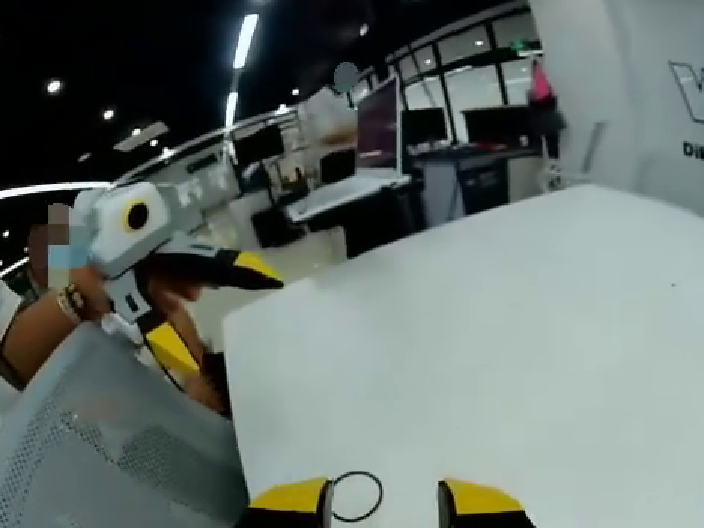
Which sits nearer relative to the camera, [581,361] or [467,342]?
[581,361]

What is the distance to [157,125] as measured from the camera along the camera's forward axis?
378.0 centimetres

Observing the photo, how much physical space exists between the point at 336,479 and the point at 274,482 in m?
0.056

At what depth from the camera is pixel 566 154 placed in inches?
72.76

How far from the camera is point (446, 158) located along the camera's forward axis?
2.068 metres

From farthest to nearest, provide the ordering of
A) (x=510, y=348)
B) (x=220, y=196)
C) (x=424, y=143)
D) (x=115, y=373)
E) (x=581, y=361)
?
(x=220, y=196), (x=424, y=143), (x=510, y=348), (x=581, y=361), (x=115, y=373)

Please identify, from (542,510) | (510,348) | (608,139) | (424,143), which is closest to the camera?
(542,510)

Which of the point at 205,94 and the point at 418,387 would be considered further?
the point at 205,94

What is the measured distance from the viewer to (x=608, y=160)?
153.6 cm

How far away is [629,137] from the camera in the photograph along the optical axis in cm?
134.1

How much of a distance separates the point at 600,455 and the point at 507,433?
0.267 ft

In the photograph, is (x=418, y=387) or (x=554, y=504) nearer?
(x=554, y=504)

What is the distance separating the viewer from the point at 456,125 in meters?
3.717

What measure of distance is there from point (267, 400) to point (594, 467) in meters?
0.317

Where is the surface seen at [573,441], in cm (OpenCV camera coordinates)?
(16.9, 12.9, 17.0)

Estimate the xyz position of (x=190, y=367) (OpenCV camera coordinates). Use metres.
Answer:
(-0.108, 0.063, 0.183)

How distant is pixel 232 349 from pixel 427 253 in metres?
0.366

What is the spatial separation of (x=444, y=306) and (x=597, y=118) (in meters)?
2.202

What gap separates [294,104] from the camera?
496.8 cm

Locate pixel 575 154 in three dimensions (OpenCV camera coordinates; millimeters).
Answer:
(1536, -878, 1781)

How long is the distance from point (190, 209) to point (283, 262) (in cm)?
298.6

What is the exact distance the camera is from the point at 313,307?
18.88 inches

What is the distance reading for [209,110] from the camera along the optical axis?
424.5 centimetres
